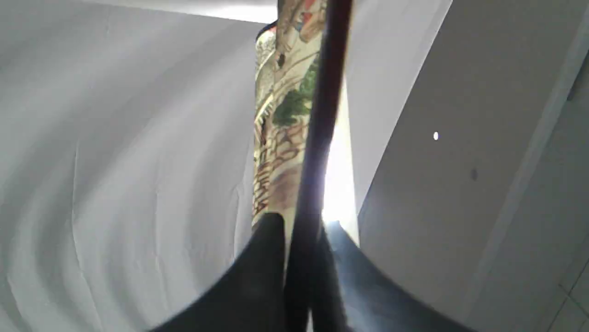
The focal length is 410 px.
depth from camera for pixel (366, 269)
A. 15.4 cm
B. 8.3 cm
C. 4.5 cm
=> B
How far off is pixel (196, 113) from whoever took this picture?
A. 1104.1 cm
B. 248.5 cm
C. 523.8 cm
D. 117.9 cm
=> D
Can you estimate how far pixel (402, 303) is from pixel (144, 52)?
A. 162.3 cm
B. 105.1 cm
C. 250.5 cm
D. 386.8 cm
=> B
Which is nearer in depth, pixel (144, 52) or pixel (403, 299)?
A. pixel (403, 299)
B. pixel (144, 52)
=> A
Pixel (366, 269) from pixel (403, 299), distance?
A. 2.4 cm
B. 1.3 cm
=> B
Seen from the camera, which is farther off, pixel (154, 34) or pixel (402, 303)?
A. pixel (154, 34)
B. pixel (402, 303)
=> A
